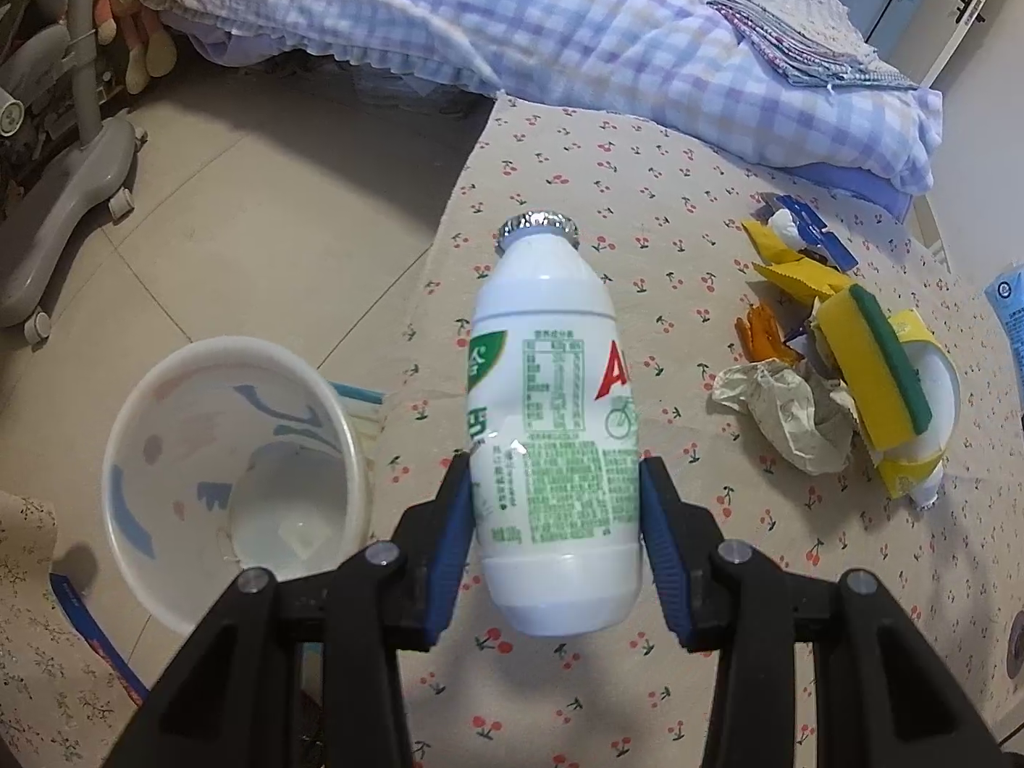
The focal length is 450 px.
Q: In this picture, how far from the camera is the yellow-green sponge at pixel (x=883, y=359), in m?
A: 0.179 m
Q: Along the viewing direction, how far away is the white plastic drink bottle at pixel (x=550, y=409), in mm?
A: 106 mm
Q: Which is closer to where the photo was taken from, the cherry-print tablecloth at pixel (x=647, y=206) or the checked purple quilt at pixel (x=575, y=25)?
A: the cherry-print tablecloth
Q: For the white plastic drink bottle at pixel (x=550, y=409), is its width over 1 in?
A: yep
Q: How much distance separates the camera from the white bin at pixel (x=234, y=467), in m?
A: 0.319 m
